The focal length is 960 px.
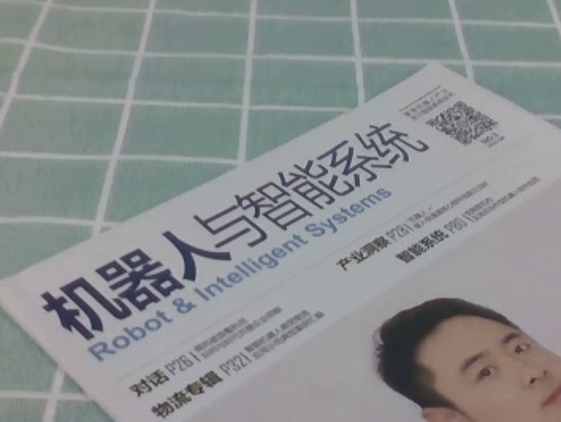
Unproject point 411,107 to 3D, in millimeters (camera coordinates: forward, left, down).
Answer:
(412, -55, -44)

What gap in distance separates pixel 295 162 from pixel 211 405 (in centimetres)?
12.8

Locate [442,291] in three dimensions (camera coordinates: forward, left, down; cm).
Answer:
(31.8, -5.4, 2.7)

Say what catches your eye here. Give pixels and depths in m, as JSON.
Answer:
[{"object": "magazine", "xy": [300, 365], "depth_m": 0.290}]

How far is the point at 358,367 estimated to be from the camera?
29.0 centimetres

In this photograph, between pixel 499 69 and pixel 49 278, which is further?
pixel 499 69

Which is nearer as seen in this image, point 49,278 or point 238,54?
point 49,278

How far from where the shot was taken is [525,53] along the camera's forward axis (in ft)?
1.482

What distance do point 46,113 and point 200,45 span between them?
86 mm

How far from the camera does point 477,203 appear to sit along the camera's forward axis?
35.7cm

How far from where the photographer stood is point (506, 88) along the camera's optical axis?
0.426 m

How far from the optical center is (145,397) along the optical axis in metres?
0.279

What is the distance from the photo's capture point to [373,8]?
0.485 m

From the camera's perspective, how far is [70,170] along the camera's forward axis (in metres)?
0.369

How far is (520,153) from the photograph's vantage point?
38.5 cm

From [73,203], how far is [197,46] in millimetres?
127

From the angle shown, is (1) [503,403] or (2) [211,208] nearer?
(1) [503,403]

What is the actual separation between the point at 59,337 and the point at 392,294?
0.109 m
